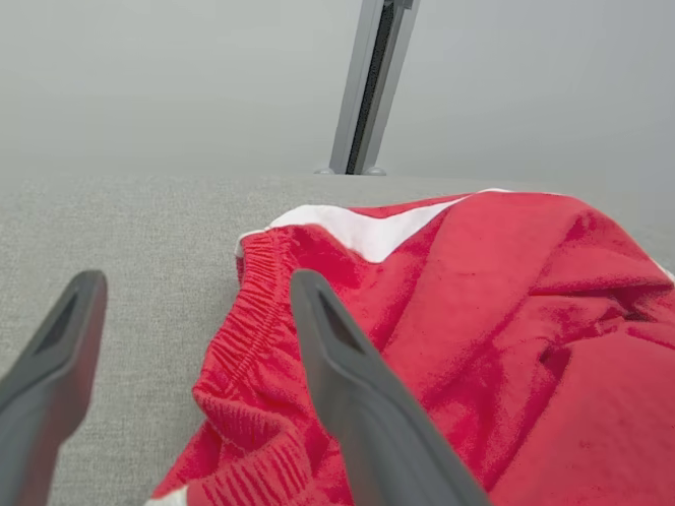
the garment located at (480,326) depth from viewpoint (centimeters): 21.7
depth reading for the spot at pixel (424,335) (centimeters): 21.0
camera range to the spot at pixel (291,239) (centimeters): 26.3
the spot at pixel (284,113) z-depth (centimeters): 73.7
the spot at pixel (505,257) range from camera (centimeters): 25.6
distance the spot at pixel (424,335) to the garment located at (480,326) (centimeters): 2.4
